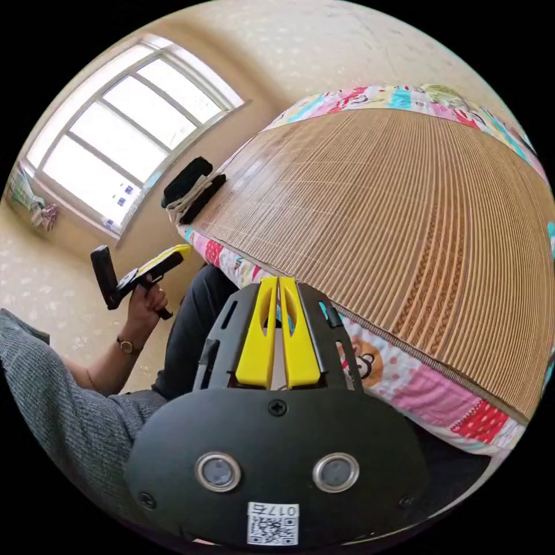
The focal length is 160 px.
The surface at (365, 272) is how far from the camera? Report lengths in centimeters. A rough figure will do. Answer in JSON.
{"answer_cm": 21}
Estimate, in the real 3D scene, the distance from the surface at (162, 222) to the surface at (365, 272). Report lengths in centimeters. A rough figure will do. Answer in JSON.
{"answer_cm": 170}
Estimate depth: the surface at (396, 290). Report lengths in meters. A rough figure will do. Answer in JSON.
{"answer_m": 0.18}
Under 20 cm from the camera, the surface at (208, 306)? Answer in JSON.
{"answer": false}
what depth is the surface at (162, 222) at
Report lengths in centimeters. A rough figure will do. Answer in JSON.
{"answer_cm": 124}
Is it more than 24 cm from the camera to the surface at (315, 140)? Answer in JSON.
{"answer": true}
